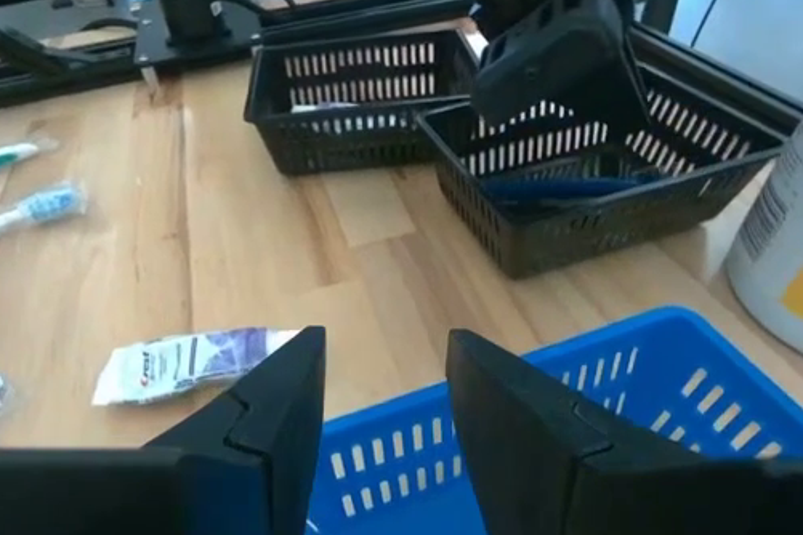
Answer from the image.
(1) If this photo were flipped left to right, which half would the part of the blue plastic basket at <656, 366> appear in, right or left?
Solution: Left.
(2) If I tell the robot to shift its gripper rightward in the camera frame, will that help it reach the light-blue toothbrush at <56, 204>?
Solution: No.
